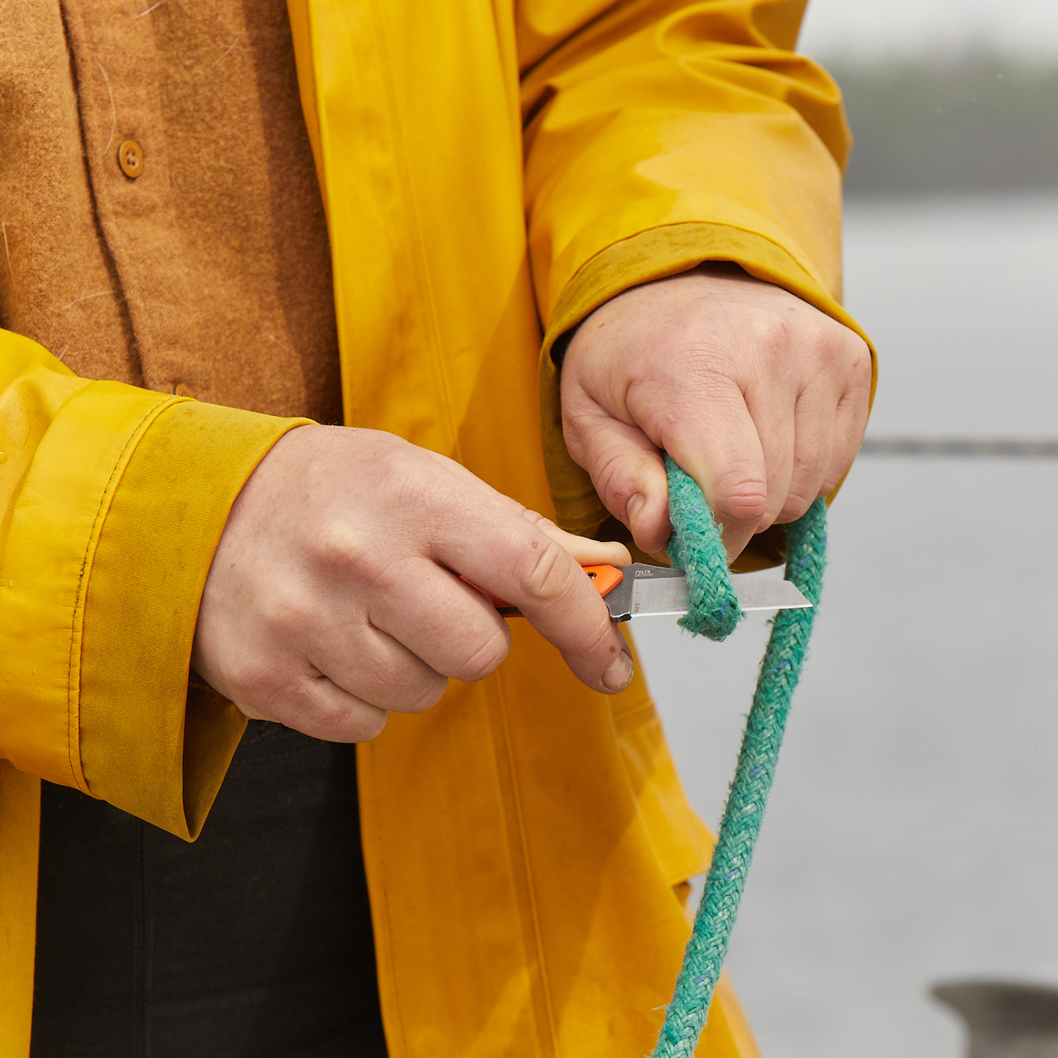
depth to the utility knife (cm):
48.9
